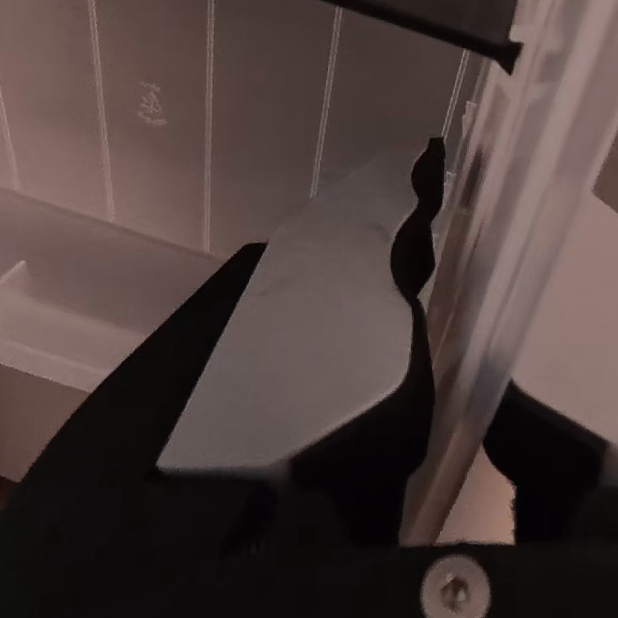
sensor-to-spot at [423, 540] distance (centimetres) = 11.2
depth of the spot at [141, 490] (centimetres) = 7.4
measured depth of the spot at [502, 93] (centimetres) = 7.5
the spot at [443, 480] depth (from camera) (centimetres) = 9.4
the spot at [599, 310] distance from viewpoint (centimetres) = 7.7
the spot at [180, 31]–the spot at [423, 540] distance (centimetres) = 14.1
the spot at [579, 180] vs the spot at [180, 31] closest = spot at [579, 180]
